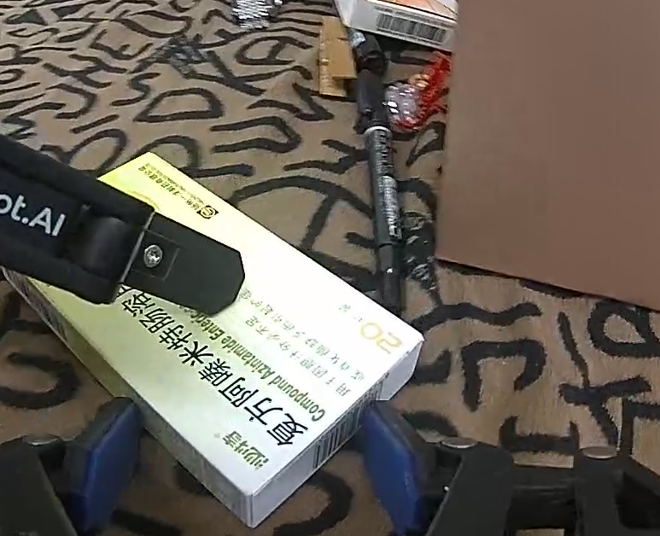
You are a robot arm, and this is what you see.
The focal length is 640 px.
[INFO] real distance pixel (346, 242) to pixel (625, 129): 4.0 in
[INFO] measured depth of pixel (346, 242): 8.7 in
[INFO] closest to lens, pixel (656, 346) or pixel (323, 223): pixel (656, 346)
